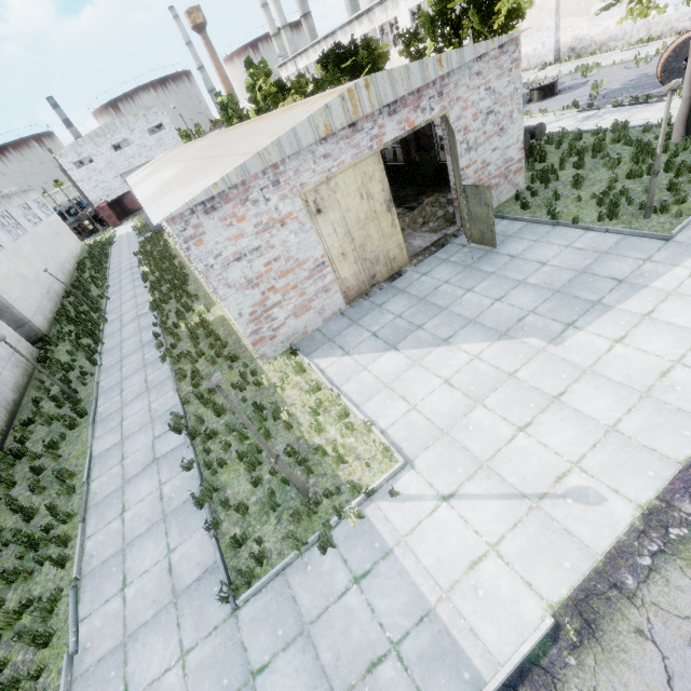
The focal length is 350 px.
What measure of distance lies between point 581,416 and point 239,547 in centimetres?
698

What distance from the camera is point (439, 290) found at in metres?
10.9

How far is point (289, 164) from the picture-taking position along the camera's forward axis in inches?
363

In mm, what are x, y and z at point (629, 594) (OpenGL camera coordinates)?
(3677, -3216, -4465)

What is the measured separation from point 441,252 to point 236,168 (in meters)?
7.50

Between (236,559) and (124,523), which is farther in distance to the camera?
(124,523)

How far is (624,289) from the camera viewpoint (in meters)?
8.27

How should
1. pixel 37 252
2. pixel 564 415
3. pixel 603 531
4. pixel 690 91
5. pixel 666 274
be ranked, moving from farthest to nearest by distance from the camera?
1. pixel 37 252
2. pixel 690 91
3. pixel 666 274
4. pixel 564 415
5. pixel 603 531

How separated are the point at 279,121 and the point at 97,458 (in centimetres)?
1184

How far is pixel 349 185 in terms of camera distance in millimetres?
10281

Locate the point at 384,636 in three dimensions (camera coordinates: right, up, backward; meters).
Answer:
(0.57, -4.22, -5.02)

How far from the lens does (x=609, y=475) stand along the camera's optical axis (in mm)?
5531

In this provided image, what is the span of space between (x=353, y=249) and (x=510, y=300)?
16.3 ft

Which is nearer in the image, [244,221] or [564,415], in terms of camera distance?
[564,415]

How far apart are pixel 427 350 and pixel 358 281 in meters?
3.96

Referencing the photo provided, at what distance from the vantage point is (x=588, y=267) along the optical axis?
930 centimetres

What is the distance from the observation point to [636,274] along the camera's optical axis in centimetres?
850

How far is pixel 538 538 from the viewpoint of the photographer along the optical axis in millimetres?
5246

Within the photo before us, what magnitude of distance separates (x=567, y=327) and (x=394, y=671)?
740 centimetres

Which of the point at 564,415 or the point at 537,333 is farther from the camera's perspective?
the point at 537,333

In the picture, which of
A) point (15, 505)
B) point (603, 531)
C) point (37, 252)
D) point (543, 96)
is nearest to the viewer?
point (603, 531)

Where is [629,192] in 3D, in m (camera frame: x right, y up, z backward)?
(9.24, 4.96, -11.23)

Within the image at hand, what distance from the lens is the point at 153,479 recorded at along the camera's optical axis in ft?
29.8
